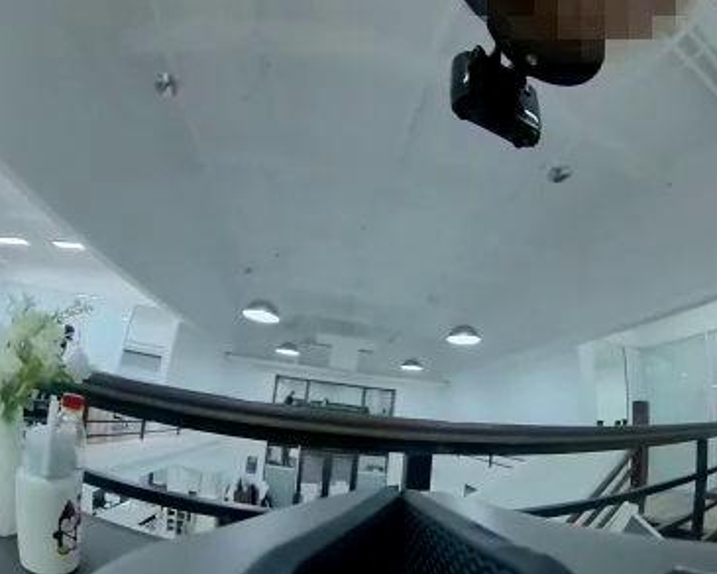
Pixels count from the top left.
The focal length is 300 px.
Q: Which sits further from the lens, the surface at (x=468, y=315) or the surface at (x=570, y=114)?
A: The surface at (x=468, y=315) lies farther out.
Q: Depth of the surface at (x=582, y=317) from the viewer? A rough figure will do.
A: Somewhere near 3.1 meters.
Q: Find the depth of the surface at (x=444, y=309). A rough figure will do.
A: I'd say 5.7 meters.
